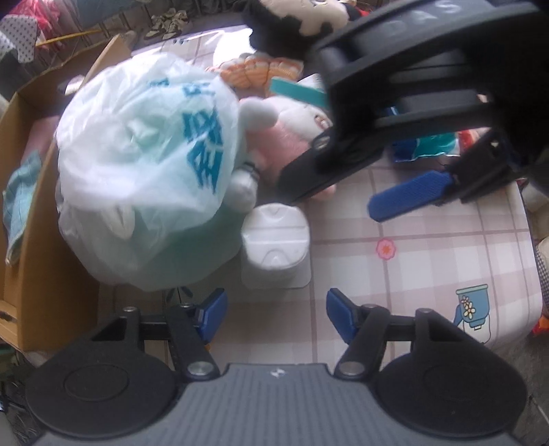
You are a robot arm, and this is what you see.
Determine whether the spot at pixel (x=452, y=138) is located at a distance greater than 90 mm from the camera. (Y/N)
Y
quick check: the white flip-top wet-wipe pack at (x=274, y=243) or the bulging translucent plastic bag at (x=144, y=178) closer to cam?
the bulging translucent plastic bag
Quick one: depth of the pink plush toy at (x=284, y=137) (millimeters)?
176 mm
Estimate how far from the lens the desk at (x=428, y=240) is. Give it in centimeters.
23.2 cm
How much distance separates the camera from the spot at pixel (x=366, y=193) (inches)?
9.8 in
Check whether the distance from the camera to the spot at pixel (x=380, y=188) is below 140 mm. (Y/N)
N
